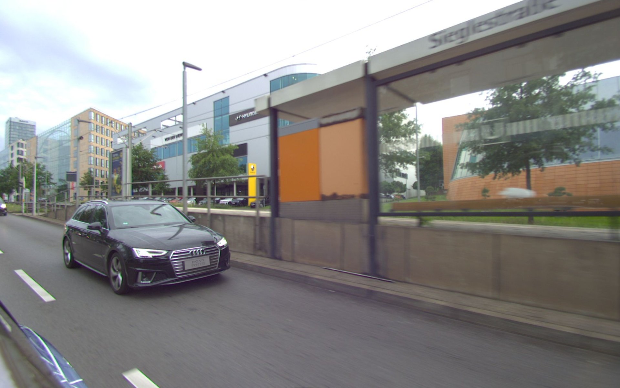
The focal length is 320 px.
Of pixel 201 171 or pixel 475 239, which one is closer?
pixel 475 239

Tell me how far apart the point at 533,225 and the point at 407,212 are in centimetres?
236

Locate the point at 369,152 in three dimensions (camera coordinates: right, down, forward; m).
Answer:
(1.07, -0.65, 5.37)

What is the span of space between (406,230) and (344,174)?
143 centimetres

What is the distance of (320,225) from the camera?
19.7ft

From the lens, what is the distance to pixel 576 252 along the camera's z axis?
11.7ft

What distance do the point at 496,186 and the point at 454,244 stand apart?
34.4 meters

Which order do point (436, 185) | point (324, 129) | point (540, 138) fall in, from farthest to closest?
point (540, 138) → point (324, 129) → point (436, 185)

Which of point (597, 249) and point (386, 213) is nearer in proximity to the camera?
point (597, 249)

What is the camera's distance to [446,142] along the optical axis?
4498 millimetres

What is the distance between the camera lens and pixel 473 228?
4911 mm

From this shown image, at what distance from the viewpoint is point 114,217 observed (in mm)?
8255

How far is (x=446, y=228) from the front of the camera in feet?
14.7

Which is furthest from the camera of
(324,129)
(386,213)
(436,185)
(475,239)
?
(324,129)

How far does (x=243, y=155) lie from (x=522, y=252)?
54.0 meters

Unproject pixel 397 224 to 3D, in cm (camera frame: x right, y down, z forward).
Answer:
(164, 54, 570)

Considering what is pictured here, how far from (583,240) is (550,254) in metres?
0.35

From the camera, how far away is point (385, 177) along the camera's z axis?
5150 millimetres

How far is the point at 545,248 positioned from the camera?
3.75 m

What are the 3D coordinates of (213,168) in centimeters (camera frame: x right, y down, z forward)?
(-1239, -317, 4345)

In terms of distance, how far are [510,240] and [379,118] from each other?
2510mm

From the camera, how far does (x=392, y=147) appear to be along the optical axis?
505 centimetres

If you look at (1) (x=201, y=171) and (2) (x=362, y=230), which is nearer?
(2) (x=362, y=230)
